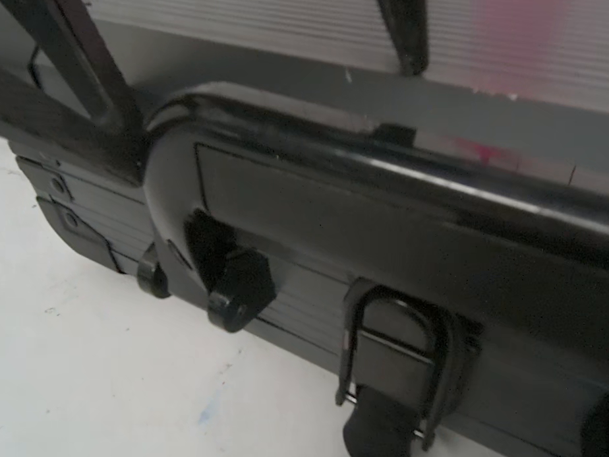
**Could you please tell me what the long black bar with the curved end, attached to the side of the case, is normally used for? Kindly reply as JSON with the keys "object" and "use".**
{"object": "handle", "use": "gripping and carrying the case"}

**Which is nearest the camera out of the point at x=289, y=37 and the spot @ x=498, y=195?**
spot @ x=498, y=195

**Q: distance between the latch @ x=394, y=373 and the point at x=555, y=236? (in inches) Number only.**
2.0

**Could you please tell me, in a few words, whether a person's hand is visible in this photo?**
No, no hand is visible

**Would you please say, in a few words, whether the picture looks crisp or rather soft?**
Rather soft and slightly blurry

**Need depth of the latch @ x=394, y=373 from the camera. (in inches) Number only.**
3.9

